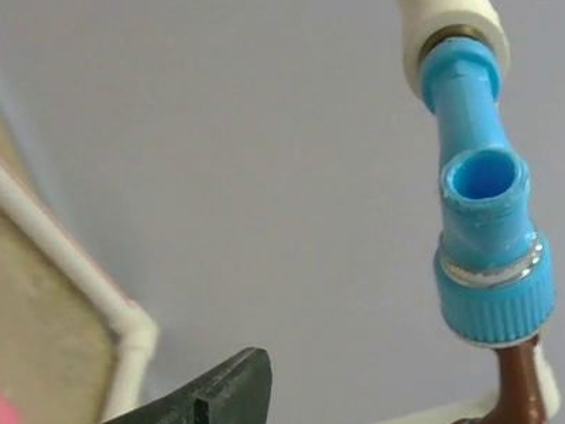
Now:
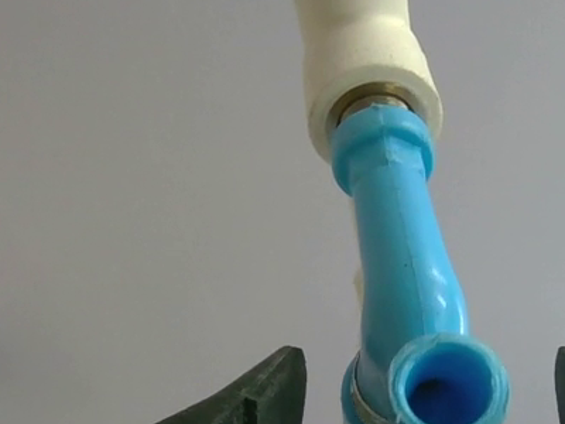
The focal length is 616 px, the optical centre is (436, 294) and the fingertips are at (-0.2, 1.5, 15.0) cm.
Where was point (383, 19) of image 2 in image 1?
out of view
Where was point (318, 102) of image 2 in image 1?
[408, 48]
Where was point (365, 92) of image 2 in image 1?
[443, 35]
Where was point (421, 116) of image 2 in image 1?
[489, 47]
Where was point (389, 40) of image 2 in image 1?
out of view
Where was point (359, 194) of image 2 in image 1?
[439, 108]
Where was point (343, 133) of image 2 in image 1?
[426, 63]
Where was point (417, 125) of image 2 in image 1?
[483, 50]
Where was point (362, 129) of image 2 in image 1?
[439, 56]
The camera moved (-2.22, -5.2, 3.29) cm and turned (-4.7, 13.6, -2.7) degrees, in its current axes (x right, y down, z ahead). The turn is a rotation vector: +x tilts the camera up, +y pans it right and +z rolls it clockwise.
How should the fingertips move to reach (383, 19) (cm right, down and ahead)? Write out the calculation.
Match in image 1: out of view, so can't triangulate
Depth by eye ≈ 17.1 cm
Right of the camera = (x − centre x) × depth / focal length = (383 − 436) × 17.1 / 616 = -1.5 cm
Down from the camera = (y − centre y) × depth / focal length = (19 − 294) × 17.1 / 616 = -7.6 cm
Offset = (right, down, depth) − fingertips = (-1.5, -7.6, 17.1) − (-0.2, 1.5, 15.0) = (-1.3, -9.1, 2.1) cm
Between the fingers? no
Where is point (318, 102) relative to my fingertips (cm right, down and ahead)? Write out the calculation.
Match in image 1: (408, 48)
Lens distortion: small
With the camera's turn undone = (408, 48) rotated by (4.7, -13.6, 2.7) degrees = (267, -29)
Disparity in y = -29 − 102 = -131 px
Pixels from centre = -29 − 294 = -323 px
Depth = (focal length × move down − pixels from centre × move ahead) / disparity = (616 × (-5.2) − (-323) × 3.29) / (-131) = (-3203.2 − (-1062.67)) / (-131) = -2140.53 / (-131) = 16.3 cm
Right of the camera = (x − centre x) × depth / focal length = (318 − 436) × 16.3 / 616 = -3.1 cm
Down from the camera = (y − centre y) × depth / focal length = (102 − 294) × 16.3 / 616 = -5.1 cm
Offset = (right, down, depth) − fingertips = (-3.1, -5.1, 16.3) − (-0.2, 1.5, 15.0) = (-2.9, -6.6, 1.3) cm
Between the fingers? no
